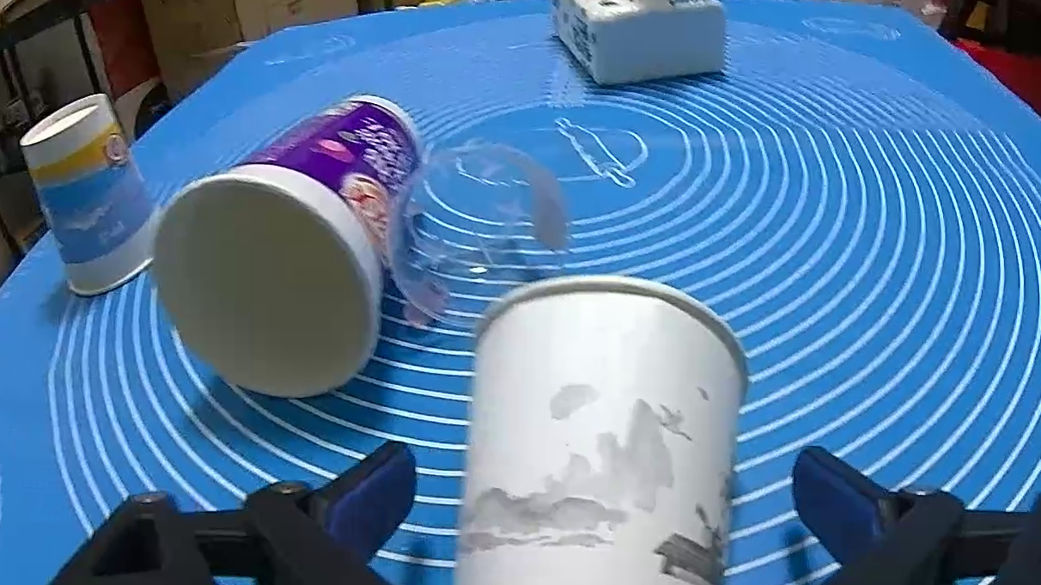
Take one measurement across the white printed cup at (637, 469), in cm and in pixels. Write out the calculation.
Physical size ≈ 5.2 cm
Edge pixels: (466, 454), (731, 478)
Apparent size = √((731 - 466)² + (478 - 454)²) = 266 px
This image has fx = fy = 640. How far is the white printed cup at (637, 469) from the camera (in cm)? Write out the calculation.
Depth = focal length · physical size / apparent size = 640 · 5.2 / 266 = 12.5 cm
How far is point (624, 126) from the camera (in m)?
0.35
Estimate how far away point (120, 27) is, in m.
0.83
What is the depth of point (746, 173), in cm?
30.2
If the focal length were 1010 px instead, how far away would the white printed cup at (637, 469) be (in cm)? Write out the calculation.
Depth = focal length · physical size / apparent size = 1010 · 5.2 / 266 = 19.7 cm
